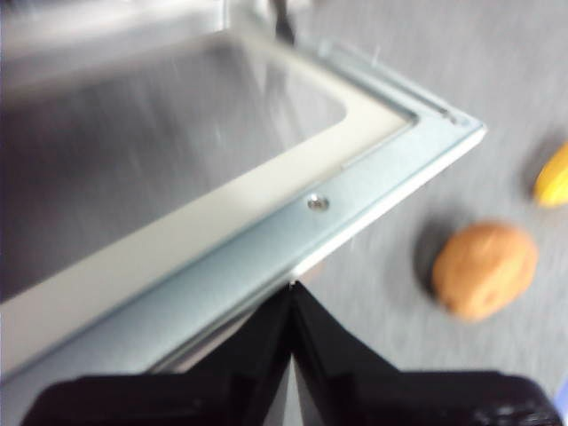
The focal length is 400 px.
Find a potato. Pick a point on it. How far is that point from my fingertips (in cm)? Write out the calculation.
Where the fingertips would meet: at (290, 294), depth ≈ 13.3 cm
Potato: at (485, 265), depth ≈ 28.2 cm
Forward = object depth - fingertip depth = 28.2 - 13.3 = 14.9 cm
Right of the fingertips ≈ 13.6 cm
Down from the fingertips ≈ 1.0 cm
Total distance = √(forward² + right² + down²) = √(14.9² + 13.6² + 1.0²) = 20.2 cm
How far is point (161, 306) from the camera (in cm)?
11.5
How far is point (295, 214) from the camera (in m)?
0.135
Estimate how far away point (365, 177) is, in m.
0.146
